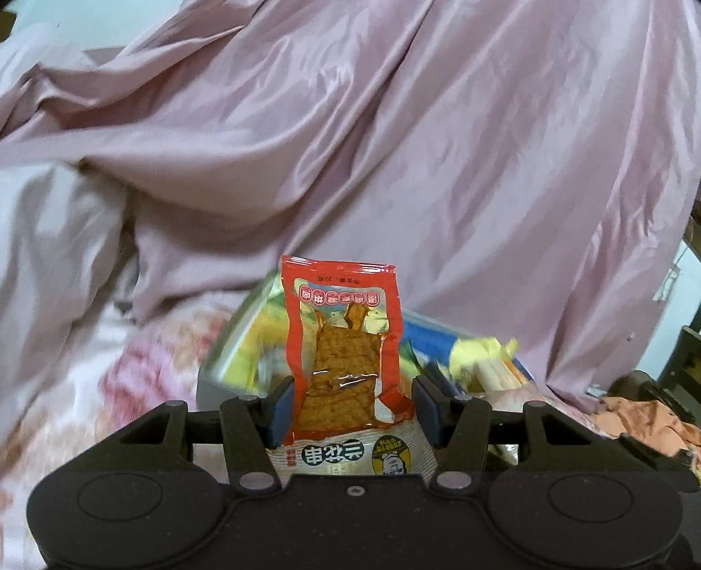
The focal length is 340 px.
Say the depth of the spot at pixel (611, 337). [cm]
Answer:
58.3 cm, roughly.
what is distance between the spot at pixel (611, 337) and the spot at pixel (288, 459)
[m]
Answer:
That's roughly 0.770 m.
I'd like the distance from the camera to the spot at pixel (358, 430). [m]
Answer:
About 0.135 m.
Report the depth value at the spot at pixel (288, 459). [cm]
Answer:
It's roughly 12.4 cm from the lens.
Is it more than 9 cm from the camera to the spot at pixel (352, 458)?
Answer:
Yes
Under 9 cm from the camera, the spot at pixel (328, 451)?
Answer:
No
